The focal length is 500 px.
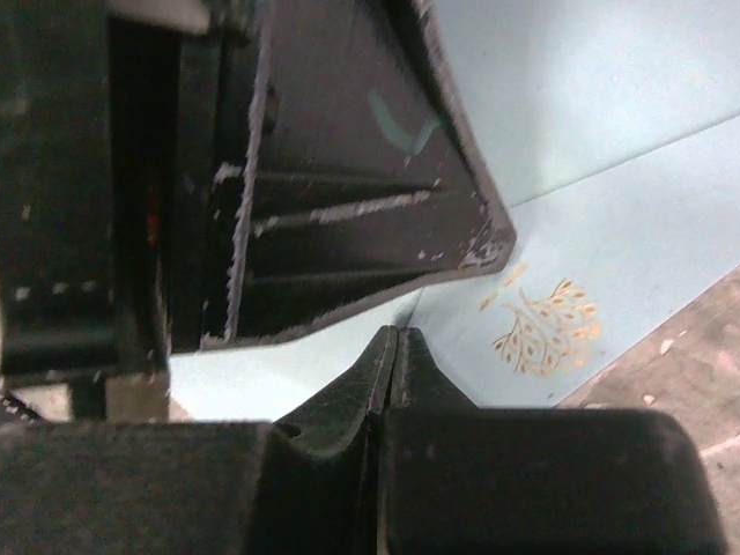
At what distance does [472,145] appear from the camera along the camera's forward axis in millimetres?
98

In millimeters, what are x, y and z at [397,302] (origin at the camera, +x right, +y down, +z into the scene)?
(9, 7, 152)

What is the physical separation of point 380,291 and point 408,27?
5.2cm

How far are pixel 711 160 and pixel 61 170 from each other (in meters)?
0.138

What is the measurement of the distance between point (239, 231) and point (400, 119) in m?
0.037

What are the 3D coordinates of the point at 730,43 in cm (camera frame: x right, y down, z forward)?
(8.8, -5.7, 11.3)

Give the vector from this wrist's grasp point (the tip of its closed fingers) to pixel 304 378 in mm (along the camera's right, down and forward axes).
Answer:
(-30, 15, 17)

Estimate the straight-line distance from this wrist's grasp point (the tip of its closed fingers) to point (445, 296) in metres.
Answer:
0.018

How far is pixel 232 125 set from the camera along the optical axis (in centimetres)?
6.2

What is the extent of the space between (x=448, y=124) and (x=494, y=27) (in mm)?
51

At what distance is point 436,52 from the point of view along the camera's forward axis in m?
0.078

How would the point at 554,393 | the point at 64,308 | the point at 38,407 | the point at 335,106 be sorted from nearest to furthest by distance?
1. the point at 64,308
2. the point at 335,106
3. the point at 554,393
4. the point at 38,407

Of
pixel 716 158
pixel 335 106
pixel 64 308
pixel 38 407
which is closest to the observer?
pixel 64 308

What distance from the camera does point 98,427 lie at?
0.035 metres

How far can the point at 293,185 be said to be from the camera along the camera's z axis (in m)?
0.085

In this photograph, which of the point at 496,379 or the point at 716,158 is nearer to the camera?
the point at 716,158

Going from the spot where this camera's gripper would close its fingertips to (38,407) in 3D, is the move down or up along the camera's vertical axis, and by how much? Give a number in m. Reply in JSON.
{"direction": "down", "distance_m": 0.030}

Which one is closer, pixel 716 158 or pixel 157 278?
pixel 157 278

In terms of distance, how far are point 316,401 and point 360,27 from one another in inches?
2.44

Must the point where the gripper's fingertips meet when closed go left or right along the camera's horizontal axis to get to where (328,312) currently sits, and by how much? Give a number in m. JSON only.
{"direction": "left", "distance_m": 0.017}

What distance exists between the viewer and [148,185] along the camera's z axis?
65 millimetres

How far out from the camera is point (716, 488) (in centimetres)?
14.3

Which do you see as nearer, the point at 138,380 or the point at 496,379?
the point at 138,380

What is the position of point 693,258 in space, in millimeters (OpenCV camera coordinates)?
(88, -5, 128)

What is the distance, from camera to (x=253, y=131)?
63 millimetres

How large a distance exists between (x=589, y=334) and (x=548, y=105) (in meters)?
0.065

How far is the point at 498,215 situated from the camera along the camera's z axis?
4.64 inches
